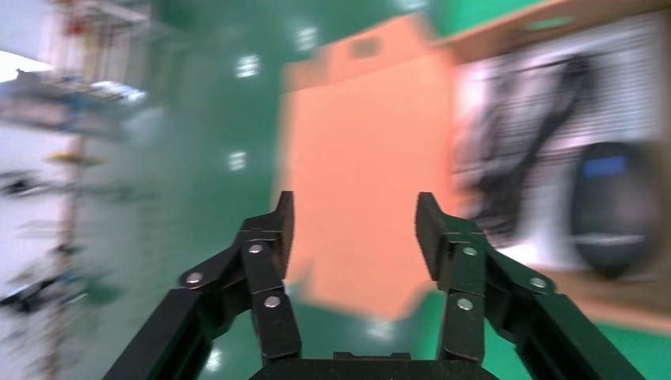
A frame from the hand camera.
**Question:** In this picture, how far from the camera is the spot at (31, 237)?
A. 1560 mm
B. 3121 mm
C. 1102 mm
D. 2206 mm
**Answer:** B.

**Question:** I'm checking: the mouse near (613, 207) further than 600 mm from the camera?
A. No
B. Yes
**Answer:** A.

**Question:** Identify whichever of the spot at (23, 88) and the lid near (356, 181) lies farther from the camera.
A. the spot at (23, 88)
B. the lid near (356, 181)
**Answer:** A.

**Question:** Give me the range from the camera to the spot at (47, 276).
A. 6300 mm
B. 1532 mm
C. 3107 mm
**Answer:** C.

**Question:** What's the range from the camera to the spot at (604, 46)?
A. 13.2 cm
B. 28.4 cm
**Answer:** B.

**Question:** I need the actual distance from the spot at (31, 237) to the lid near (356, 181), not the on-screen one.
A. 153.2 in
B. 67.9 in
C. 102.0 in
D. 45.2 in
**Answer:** A.

